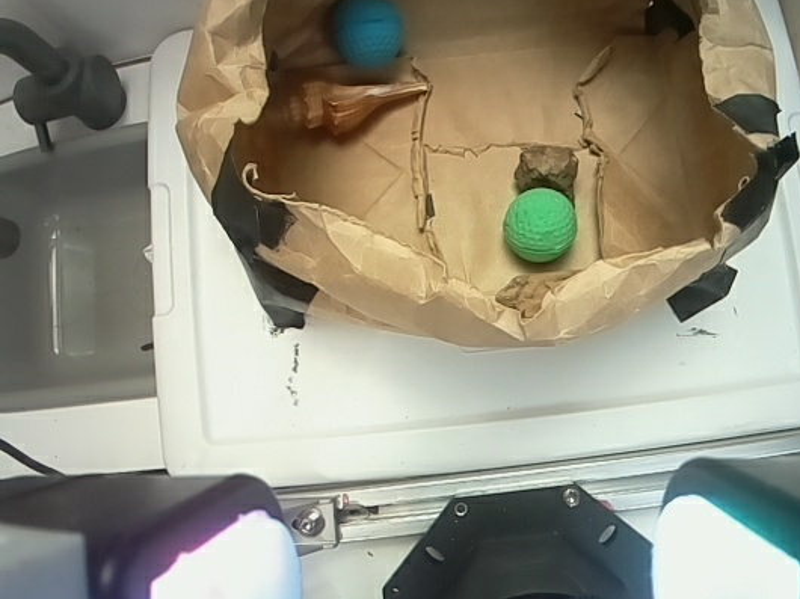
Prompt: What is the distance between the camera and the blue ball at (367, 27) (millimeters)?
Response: It's 273 mm away.

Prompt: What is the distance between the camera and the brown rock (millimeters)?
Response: It's 280 mm away.

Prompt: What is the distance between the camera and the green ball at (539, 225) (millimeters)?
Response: It's 267 mm away.

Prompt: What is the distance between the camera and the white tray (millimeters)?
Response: It's 296 mm away.

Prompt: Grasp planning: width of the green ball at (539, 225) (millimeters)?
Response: Around 41 mm, I'd say.

